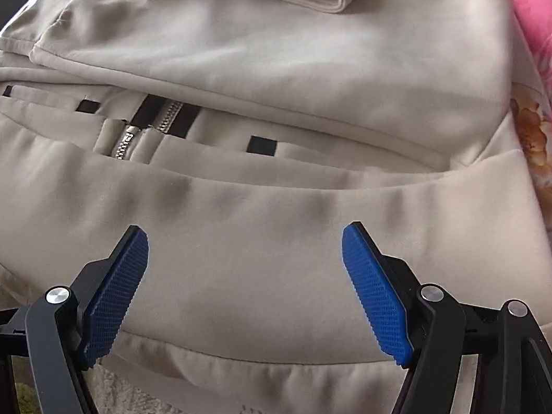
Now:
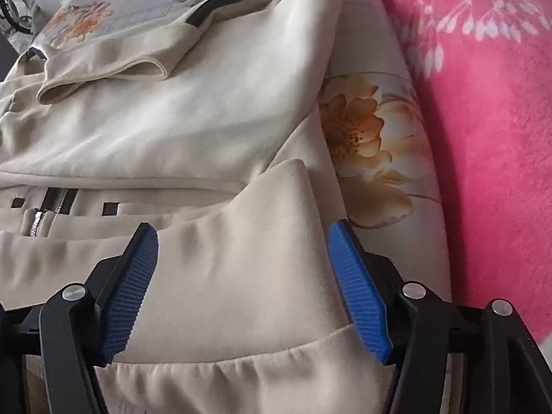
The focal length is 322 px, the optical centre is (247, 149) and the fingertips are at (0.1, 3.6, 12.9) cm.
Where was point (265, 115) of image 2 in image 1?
[481, 96]
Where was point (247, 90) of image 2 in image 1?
[446, 62]
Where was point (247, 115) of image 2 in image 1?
[461, 88]
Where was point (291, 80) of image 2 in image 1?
[496, 71]
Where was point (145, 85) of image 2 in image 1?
[303, 11]
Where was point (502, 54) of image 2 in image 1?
out of view
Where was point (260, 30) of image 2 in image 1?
[436, 6]
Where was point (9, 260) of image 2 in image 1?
[77, 187]
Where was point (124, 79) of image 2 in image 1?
out of view
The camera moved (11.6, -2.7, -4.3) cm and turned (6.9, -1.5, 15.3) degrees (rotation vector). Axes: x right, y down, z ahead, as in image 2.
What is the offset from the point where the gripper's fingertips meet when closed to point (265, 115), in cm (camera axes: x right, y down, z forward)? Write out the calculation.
Same point in image 1: (481, 96)
Lens distortion: too large to triangulate
Depth by eye ~ 19.4 cm
Right of the camera = (x - centre x) * depth / focal length = (265 - 247) * 19.4 / 322 = 1.1 cm
Down from the camera = (y - centre y) * depth / focal length = (115 - 149) * 19.4 / 322 = -2.0 cm
Offset = (right, down, depth) - fingertips = (1.1, -2.0, 19.4) - (0.1, 3.6, 12.9) = (1.0, -5.6, 6.5) cm
Is that point where the fingertips would close? no
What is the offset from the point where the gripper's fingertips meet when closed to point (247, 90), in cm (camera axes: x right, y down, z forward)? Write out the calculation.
Same point in image 1: (446, 62)
Lens distortion: too large to triangulate
Depth by eye ~ 21.5 cm
Right of the camera = (x - centre x) * depth / focal length = (247 - 247) * 21.5 / 322 = 0.0 cm
Down from the camera = (y - centre y) * depth / focal length = (90 - 149) * 21.5 / 322 = -3.9 cm
Offset = (right, down, depth) - fingertips = (0.0, -3.9, 21.5) - (0.1, 3.6, 12.9) = (-0.1, -7.5, 8.6) cm
Is that point where the fingertips would close? no
